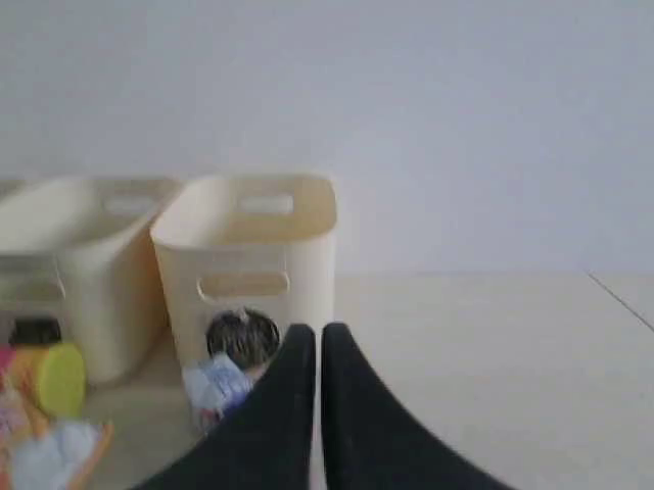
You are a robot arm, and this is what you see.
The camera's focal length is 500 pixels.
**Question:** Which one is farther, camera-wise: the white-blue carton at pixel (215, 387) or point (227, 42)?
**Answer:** point (227, 42)

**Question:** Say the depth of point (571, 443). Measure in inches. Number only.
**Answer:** 16.0

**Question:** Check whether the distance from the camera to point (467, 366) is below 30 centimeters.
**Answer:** no

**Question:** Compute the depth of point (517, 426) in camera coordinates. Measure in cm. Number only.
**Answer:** 42.7

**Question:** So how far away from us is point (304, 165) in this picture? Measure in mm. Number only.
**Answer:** 657

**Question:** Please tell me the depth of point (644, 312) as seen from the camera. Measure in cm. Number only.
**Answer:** 59.9

